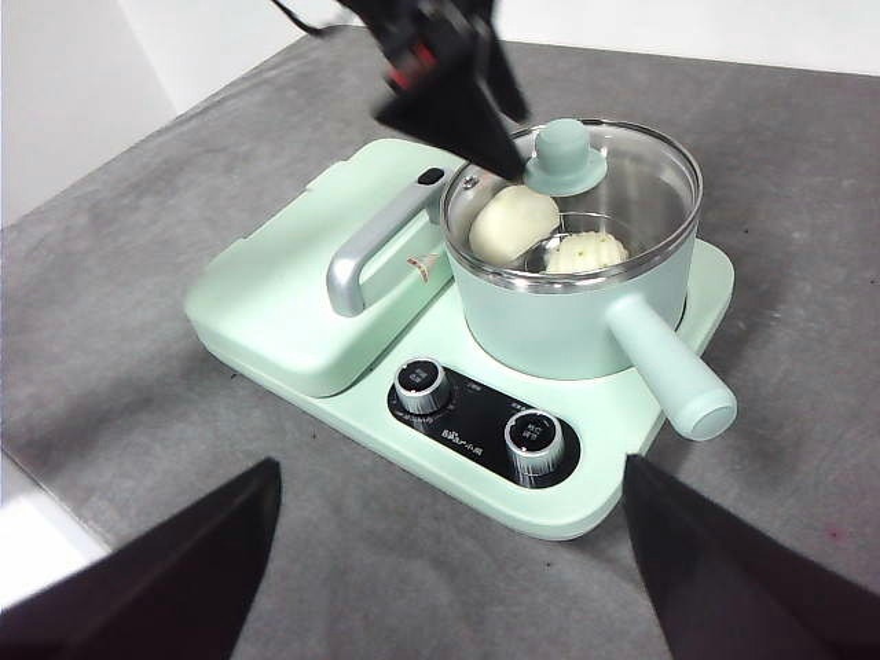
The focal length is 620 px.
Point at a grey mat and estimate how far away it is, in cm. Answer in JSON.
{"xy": [165, 220], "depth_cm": 72.6}
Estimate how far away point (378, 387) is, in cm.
42.2
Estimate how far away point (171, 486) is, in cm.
46.8
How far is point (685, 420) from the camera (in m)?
0.30
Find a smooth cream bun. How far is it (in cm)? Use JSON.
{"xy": [512, 223], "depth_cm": 41.2}
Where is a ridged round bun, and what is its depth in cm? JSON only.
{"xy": [589, 253], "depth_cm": 37.7}
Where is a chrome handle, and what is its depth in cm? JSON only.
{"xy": [369, 250], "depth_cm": 41.7}
